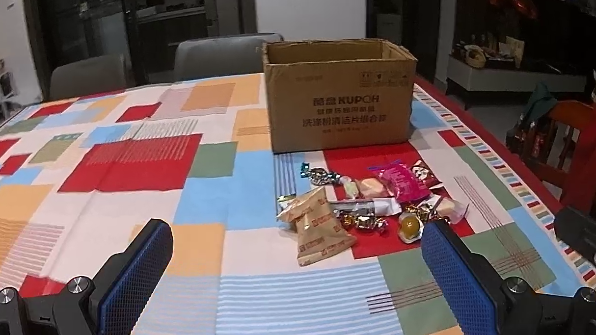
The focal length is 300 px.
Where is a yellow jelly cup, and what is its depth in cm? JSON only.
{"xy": [410, 226], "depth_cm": 31.6}
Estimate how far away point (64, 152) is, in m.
0.516
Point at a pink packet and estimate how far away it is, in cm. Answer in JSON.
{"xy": [399, 180], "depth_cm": 37.0}
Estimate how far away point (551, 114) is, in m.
0.535
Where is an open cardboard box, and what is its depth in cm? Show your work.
Pixel: (340, 96)
Edge pixels: (266, 98), (413, 90)
Size in the image = √((413 - 266)² + (98 - 90)²) = 147 px
Actual size ≈ 22.7 cm
Distance = focal length · actual size / size in the image = 300 · 22.7 / 147 = 46.3 cm
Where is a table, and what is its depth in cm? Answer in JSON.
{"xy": [70, 175], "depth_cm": 44.3}
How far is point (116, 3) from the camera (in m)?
1.445
